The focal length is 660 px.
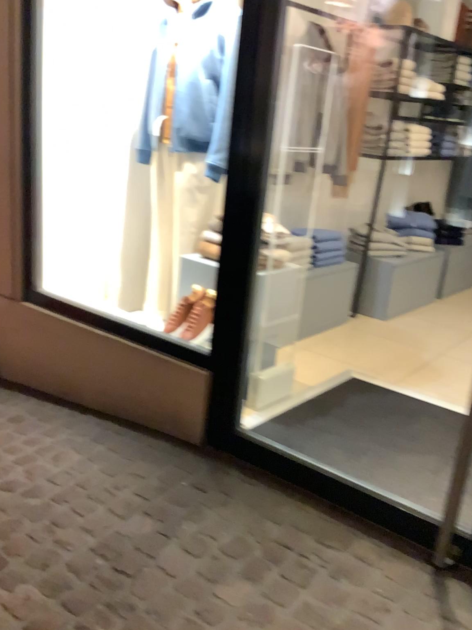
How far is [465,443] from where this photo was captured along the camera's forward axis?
7.42ft

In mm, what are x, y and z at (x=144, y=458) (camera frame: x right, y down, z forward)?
(-354, 554, 2522)

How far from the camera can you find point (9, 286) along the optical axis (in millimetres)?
3216

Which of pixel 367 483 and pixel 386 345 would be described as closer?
pixel 367 483

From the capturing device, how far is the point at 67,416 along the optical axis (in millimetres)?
2916

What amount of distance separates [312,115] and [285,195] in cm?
46

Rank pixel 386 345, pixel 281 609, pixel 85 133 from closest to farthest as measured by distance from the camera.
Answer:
pixel 281 609, pixel 85 133, pixel 386 345

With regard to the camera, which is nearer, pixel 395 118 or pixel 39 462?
pixel 39 462

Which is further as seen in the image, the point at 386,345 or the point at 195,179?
the point at 386,345

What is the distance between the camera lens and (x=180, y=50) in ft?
9.31

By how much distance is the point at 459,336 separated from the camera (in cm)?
431

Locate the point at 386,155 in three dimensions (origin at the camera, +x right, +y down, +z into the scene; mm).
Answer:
(938, -997, 4101)

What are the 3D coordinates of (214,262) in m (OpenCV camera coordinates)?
(-0.10, -0.25, 3.10)

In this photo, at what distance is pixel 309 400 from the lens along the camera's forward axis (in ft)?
10.8

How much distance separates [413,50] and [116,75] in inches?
78.7

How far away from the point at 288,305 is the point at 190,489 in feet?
3.35

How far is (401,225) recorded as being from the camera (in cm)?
451

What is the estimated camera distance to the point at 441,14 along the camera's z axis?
414 centimetres

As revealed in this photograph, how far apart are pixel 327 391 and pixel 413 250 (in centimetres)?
153

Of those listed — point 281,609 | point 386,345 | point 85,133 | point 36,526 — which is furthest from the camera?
point 386,345

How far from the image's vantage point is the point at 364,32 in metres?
3.79

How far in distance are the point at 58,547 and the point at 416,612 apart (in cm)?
108

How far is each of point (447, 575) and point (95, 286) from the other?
2157mm
